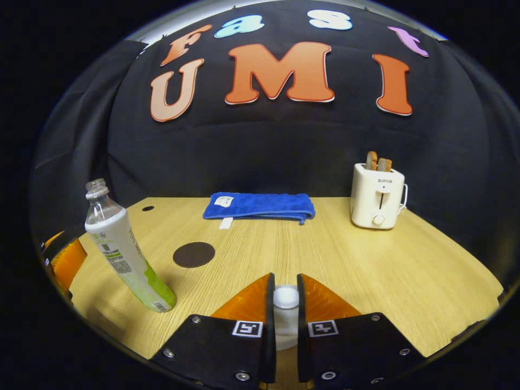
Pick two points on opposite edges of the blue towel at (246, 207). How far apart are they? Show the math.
Real size ≈ 32.4 cm
Edge pixels: (207, 207), (314, 209)
Size in the image = √((314 − 207)² + (209 − 207)²) = 107 px
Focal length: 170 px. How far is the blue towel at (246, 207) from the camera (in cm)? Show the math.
Distance = focal length × real size / size in the image = 170 × 32.4 / 107 = 51.5 cm
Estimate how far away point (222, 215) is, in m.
0.473
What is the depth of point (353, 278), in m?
0.243
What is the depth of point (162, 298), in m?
0.141
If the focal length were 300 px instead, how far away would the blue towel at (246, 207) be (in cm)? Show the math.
Distance = focal length × real size / size in the image = 300 × 32.4 / 107 = 90.8 cm
